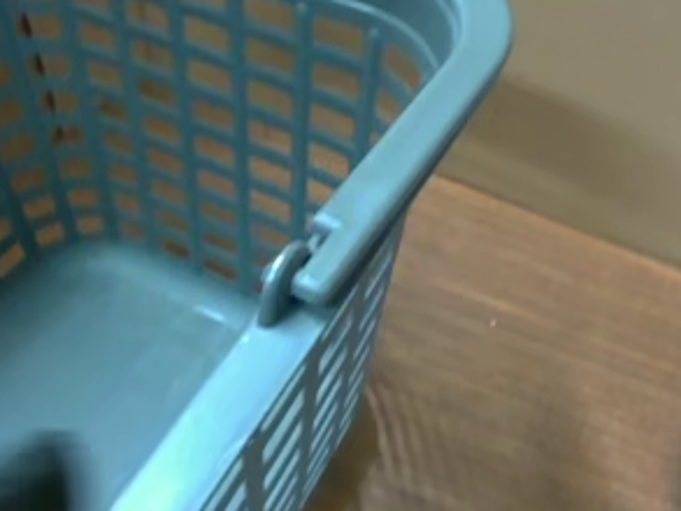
Depth reading at point [331, 47]?
Options: 0.64 meters | 0.32 meters
0.32 meters
what depth is point [607, 317] at
Options: 1.63 meters | 2.91 meters | 0.51 meters | 0.91 meters
0.51 meters
Please report the distance between the lens and point [472, 317].
Options: 0.89 meters | 0.30 meters | 0.17 meters | 0.51 meters
0.51 meters
For this image, determine the depth of point [131, 189].
Options: 1.89 meters | 1.19 meters | 0.47 meters | 0.75 meters
0.47 meters
Compute the norm of the vector from point [331, 47] to point [663, 347].
Options: 0.21 meters | 0.49 meters | 0.32 meters | 0.14 meters
0.32 meters
